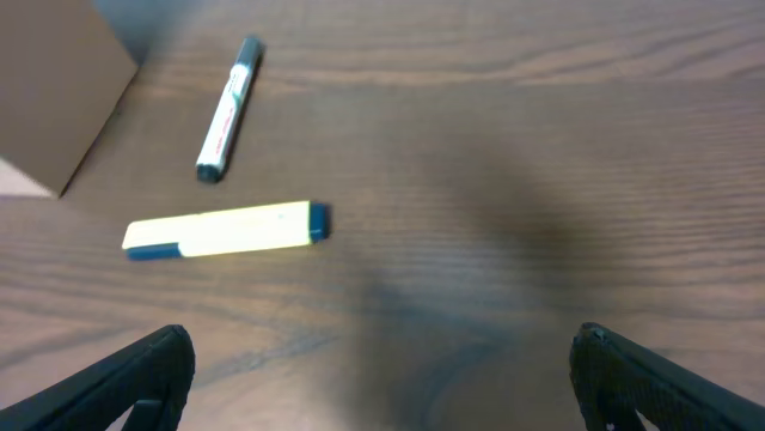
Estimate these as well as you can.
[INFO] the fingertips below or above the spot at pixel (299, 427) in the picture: above
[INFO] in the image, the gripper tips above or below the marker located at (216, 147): below
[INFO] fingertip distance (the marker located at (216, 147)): 8.1 inches
